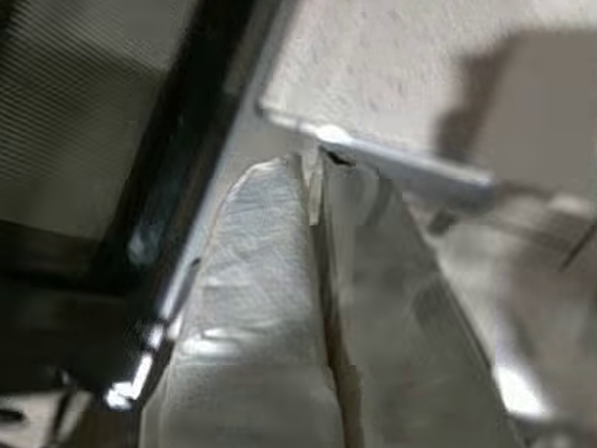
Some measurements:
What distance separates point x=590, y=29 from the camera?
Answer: around 48.4 cm
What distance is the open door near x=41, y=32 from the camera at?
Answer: around 29.5 cm
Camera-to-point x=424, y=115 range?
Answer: around 49.5 cm
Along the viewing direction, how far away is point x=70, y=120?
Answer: around 33.7 cm
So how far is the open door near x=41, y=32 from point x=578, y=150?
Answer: around 28.9 cm
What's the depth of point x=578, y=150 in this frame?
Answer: around 47.9 cm
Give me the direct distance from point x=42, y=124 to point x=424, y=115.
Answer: around 23.6 cm
